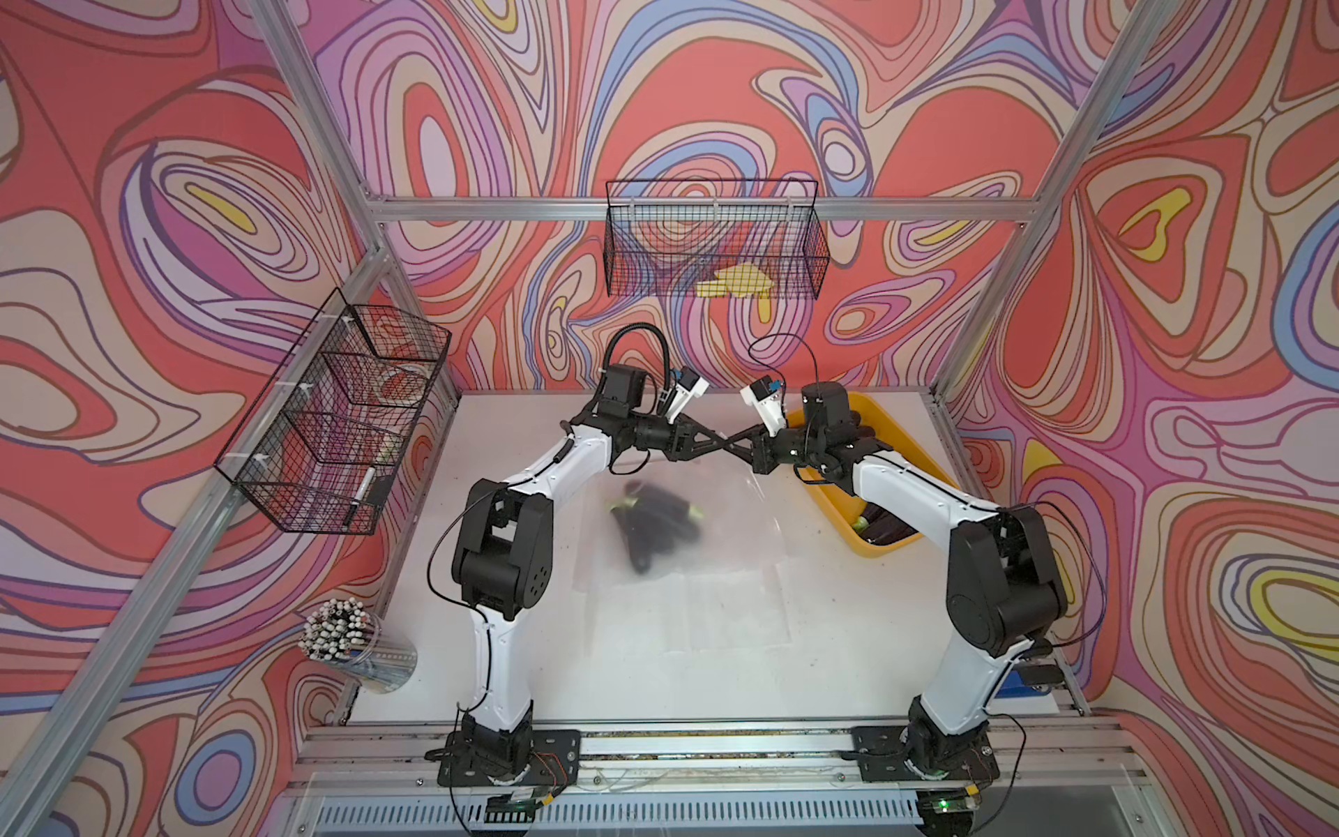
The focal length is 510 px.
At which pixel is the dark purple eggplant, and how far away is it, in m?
(638, 517), 0.957 m
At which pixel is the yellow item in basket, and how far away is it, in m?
(738, 281), 0.928 m
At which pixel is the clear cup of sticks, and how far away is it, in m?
(345, 632), 0.695 m
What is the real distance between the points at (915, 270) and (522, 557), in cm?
94.1
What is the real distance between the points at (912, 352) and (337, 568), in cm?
124.2
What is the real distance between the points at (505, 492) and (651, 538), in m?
0.424
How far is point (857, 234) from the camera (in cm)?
98.2
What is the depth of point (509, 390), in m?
1.260
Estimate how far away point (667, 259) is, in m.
1.022
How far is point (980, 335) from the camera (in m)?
1.106
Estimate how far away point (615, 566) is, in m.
0.934
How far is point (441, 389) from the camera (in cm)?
121.4
